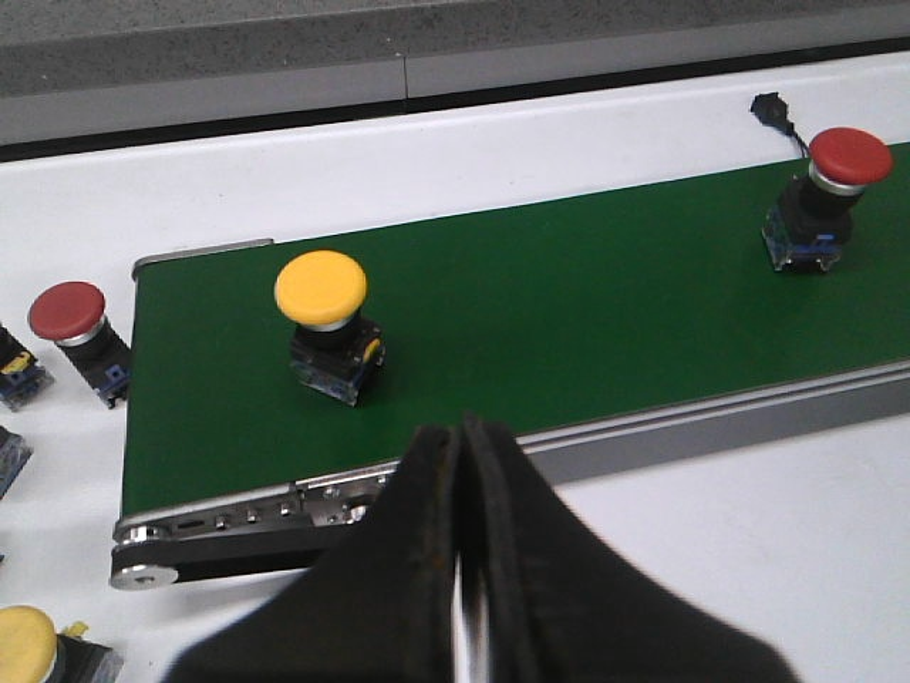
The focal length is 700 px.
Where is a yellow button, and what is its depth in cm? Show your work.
Location: (320, 288)
Opposite edges: (275, 288), (366, 288)
Size in the image = 366 - 275 = 91 px
Physical size ~ 3.8 cm
Distance = focal length * physical size / size in the image = 700 * 3.8 / 91 = 29.2 cm
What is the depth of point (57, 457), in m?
0.401
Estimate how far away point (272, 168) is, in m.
0.539
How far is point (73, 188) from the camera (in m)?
0.526
